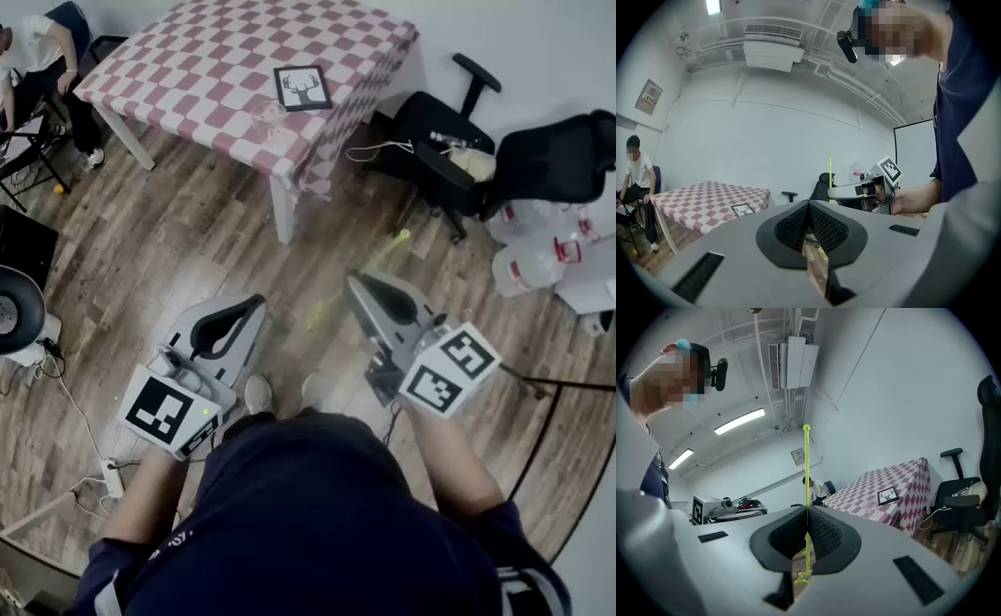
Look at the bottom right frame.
depth to the point at x=760, y=442 ... 3.08 m
larger camera distance the point at x=797, y=412 or the point at x=833, y=379 ... the point at x=797, y=412
viewer distance to the point at x=754, y=428 ... 2.65 m
est. distance the point at x=756, y=483 to the point at x=754, y=428 ... 1.87 m
3D distance between the point at x=846, y=490 and the point at x=797, y=412 ... 2.73 m
depth at the point at x=835, y=428 ... 1.86 m
